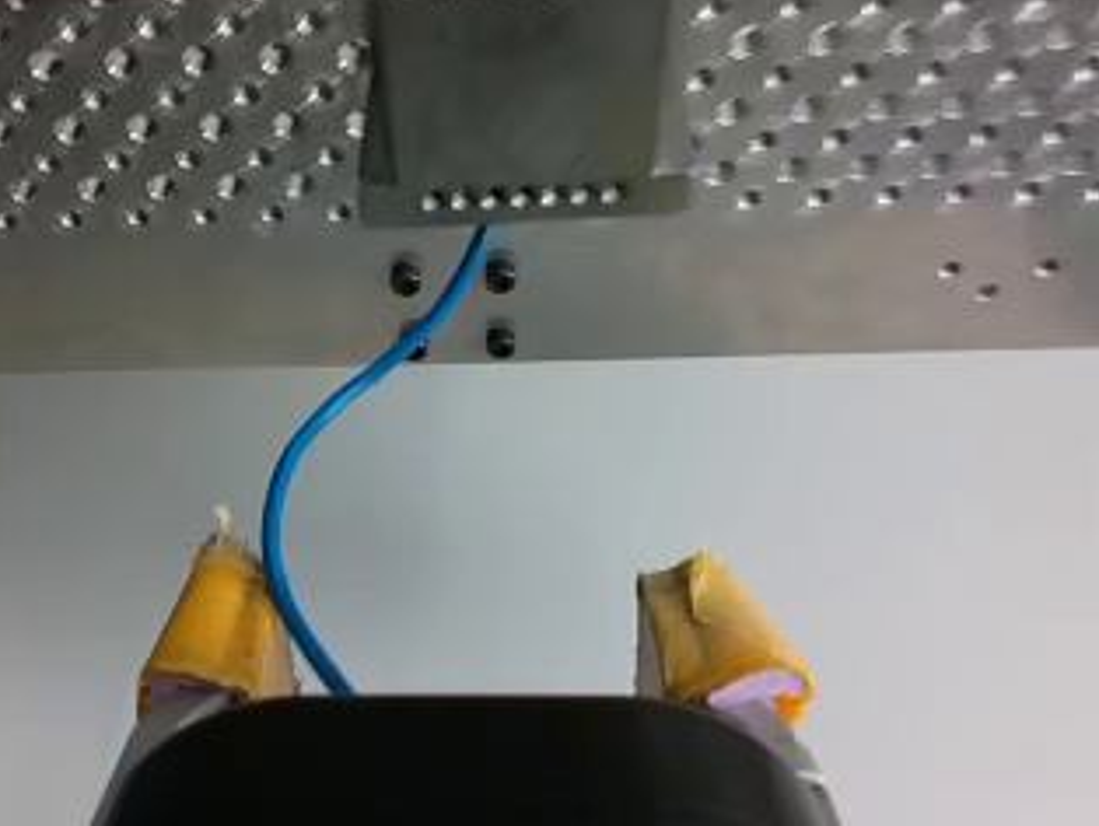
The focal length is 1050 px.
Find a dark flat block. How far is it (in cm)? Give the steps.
Location: (516, 99)
Edge pixels: (368, 109), (659, 99)
Size in the image = sqrt((659 - 368)^2 + (109 - 99)^2) = 291 px
True size: about 7.8 cm
Depth = focal length * true size / size in the image = 1050 * 7.8 / 291 = 28.1 cm
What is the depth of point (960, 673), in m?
0.727
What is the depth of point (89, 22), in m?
0.267
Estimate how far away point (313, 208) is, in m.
0.313
